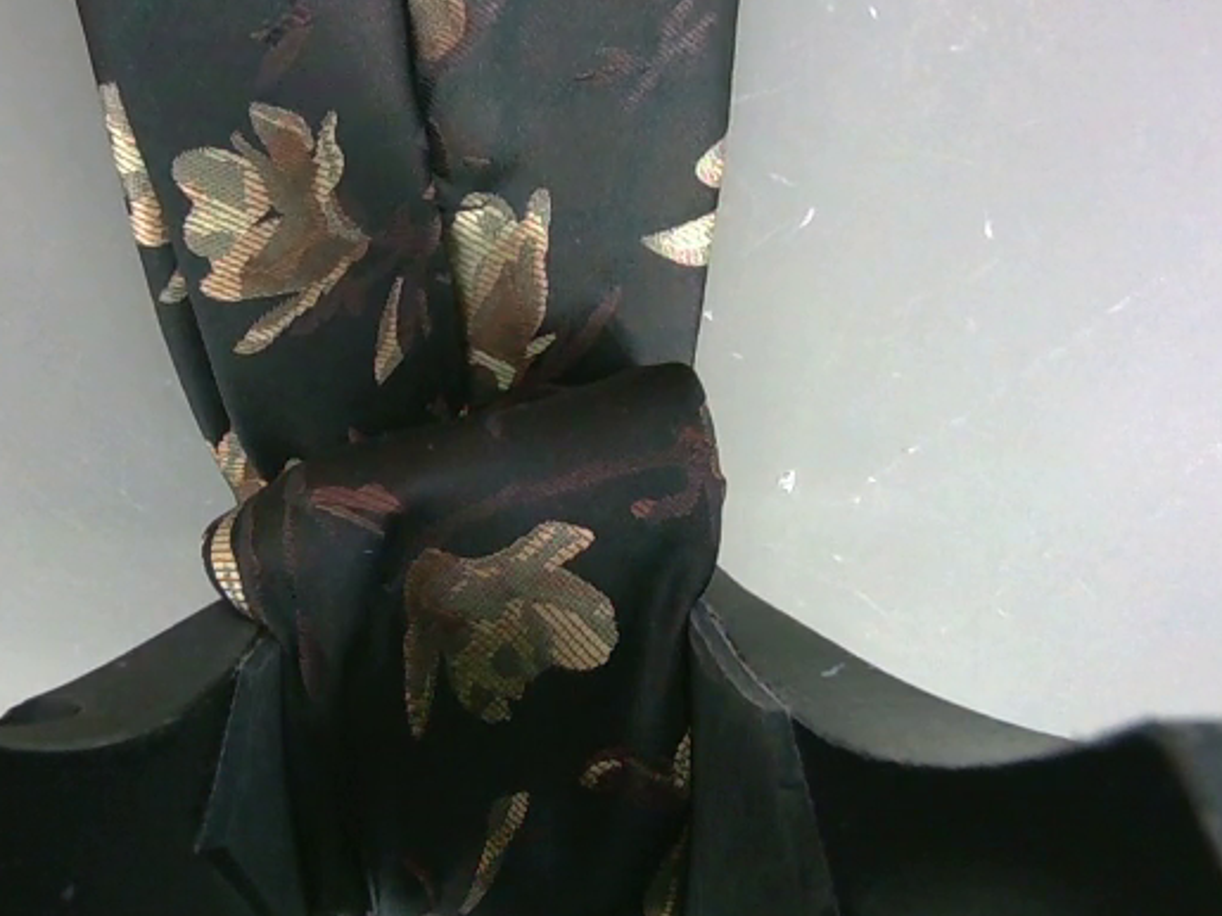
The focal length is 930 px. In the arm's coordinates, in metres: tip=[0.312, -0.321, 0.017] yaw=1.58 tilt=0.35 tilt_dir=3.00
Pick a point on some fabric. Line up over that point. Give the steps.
Fabric: pixel (416, 79)
Spot straight below the gripper: (494, 531)
Error right in the picture ≈ -0.008 m
Error up in the picture ≈ 0.073 m
Picture right, in the arm's axes = (cos(yaw), sin(yaw)) = (cos(1.58), sin(1.58)) = (-0.009, 1.000)
Picture up, in the arm's axes = (-sin(yaw), cos(yaw)) = (-1.000, -0.009)
Move = error right · picture right + error up · picture up = -0.008 · (-0.009, 1.000) + 0.073 · (-1.000, -0.009) = (-0.073, -0.009) m
Goal = tip + move = (0.312, -0.321) + (-0.073, -0.009) = (0.239, -0.330) m
Distance to move = √((-0.073)² + (-0.009)²) = 0.074 m
Lined up already (within 0.02 m)? 0.074 ≥ 0.02, so no
